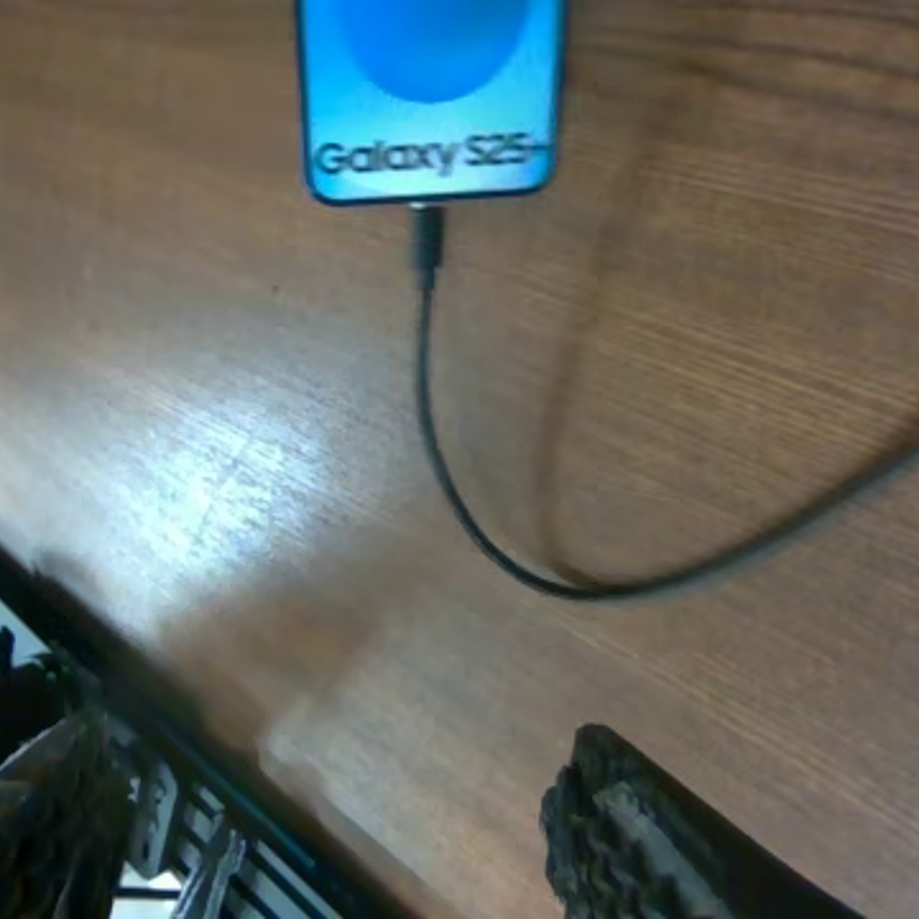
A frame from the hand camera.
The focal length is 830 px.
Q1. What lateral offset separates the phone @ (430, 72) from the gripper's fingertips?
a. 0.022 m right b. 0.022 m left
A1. a.

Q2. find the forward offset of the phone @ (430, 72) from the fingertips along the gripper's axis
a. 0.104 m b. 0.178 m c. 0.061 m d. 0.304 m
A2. b.

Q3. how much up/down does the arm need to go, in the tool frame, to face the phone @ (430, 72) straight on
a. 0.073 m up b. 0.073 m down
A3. a.

